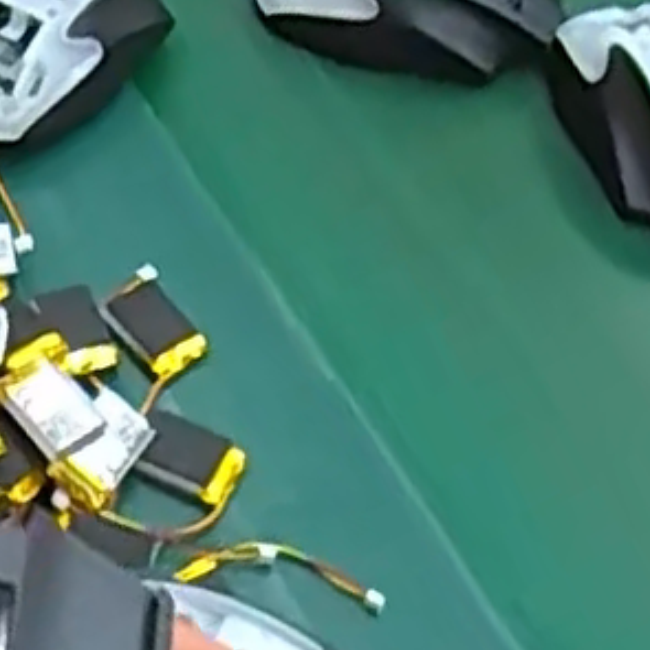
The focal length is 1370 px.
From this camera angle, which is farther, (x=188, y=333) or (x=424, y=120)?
(x=424, y=120)

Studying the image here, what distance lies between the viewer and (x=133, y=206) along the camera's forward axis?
1.534ft

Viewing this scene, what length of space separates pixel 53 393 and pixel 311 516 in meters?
0.085

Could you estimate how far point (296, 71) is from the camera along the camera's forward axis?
0.547 meters

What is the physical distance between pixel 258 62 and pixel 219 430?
0.605 ft

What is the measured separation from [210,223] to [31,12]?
9.8 cm

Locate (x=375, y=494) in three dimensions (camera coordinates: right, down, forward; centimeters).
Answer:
(1.5, 5.0, 41.1)

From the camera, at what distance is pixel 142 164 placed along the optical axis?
482 millimetres

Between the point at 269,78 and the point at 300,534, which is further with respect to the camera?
the point at 269,78

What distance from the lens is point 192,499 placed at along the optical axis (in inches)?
15.95

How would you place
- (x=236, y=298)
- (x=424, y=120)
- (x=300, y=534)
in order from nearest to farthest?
(x=300, y=534) → (x=236, y=298) → (x=424, y=120)

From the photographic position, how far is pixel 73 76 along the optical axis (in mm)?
474

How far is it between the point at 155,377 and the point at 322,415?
54 mm

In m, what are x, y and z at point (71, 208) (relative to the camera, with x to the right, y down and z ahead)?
(-0.088, -0.041, 0.470)

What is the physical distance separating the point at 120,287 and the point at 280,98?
0.448ft

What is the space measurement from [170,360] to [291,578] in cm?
8.0

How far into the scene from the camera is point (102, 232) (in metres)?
0.460

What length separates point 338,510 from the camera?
410mm

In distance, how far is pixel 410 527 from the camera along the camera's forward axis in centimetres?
40.6

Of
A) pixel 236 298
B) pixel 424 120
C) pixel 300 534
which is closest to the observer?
pixel 300 534

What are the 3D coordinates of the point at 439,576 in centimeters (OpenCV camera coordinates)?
(3.2, 7.2, 40.0)

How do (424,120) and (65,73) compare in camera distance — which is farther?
(424,120)

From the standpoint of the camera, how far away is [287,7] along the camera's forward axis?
0.538 meters
